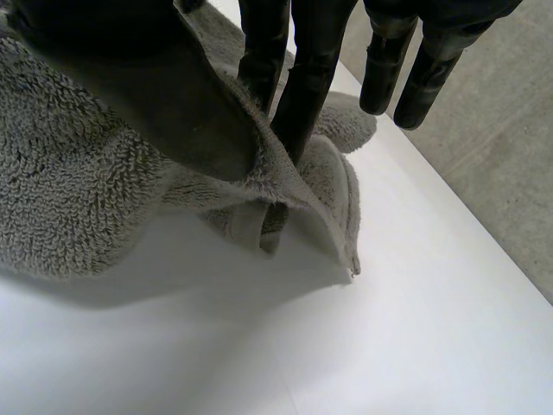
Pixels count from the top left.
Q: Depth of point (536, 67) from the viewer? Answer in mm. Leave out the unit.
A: 550
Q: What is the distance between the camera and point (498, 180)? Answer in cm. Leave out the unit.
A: 58.4
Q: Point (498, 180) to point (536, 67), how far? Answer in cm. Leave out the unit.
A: 19.0
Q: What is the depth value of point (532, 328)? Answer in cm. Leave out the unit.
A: 43.0
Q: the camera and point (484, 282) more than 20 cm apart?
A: Yes
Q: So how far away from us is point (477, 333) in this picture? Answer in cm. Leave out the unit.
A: 35.2
